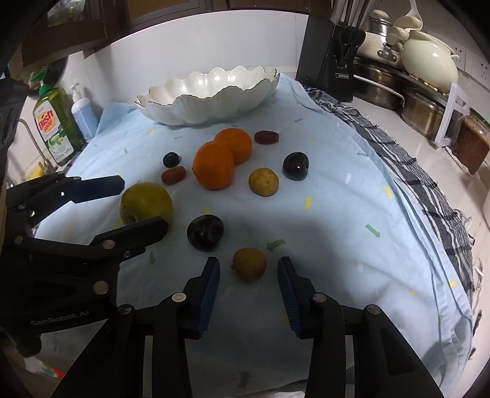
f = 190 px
<question>Based on this photo, what's the distance between the pale blue cloth at (337, 245) and the black knife block at (329, 58)? Use a full sentence.</question>
<answer>The estimated distance from the black knife block to the pale blue cloth is 0.406 m.</answer>
<question>What gripper opening do I need for the small tan longan? Use a full sentence.</question>
<answer>The width across the small tan longan works out to 0.023 m.</answer>
<question>open gripper how much for the glossy dark plum at (295, 166)? Use a full sentence.</question>
<answer>The glossy dark plum at (295, 166) is approximately 0.026 m in width.</answer>
<question>Now find how far the small dark plum at (171, 159) is from the reddish-brown jujube at (266, 136). Use a full sentence.</question>
<answer>The direct distance between the reddish-brown jujube and the small dark plum at (171, 159) works out to 0.123 m.</answer>
<question>Tell me which of the pale blue cloth and the glossy dark plum at (295, 166) sits nearer to the lens. Use a full sentence.</question>
<answer>Weighing the pale blue cloth against the glossy dark plum at (295, 166) for camera distance, the nearer is the pale blue cloth.</answer>
